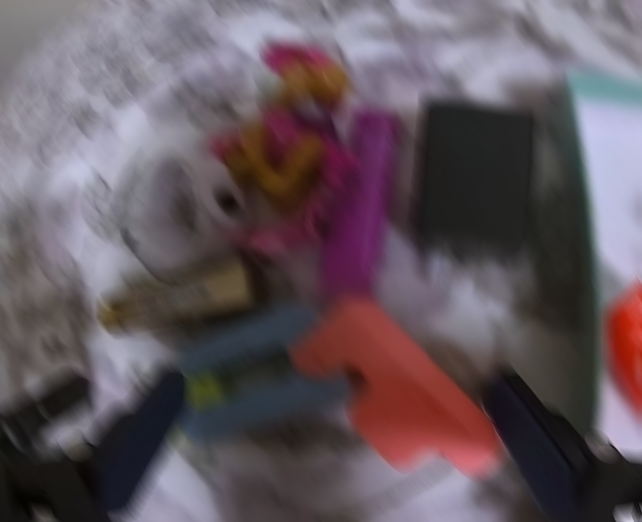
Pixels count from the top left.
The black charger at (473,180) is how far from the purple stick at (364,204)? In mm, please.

43 mm

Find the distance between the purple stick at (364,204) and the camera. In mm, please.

131 mm

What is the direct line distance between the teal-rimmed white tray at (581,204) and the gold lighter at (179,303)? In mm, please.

150 mm

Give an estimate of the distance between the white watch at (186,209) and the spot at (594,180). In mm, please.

185 mm

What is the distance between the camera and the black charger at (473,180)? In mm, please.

103 mm

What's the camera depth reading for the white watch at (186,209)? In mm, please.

169 mm

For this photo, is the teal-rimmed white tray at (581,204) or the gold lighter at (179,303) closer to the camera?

the teal-rimmed white tray

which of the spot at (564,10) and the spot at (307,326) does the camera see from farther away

the spot at (564,10)

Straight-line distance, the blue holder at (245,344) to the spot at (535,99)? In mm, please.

159 mm

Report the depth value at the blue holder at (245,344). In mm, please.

120 mm

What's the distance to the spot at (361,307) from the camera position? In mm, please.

106 mm

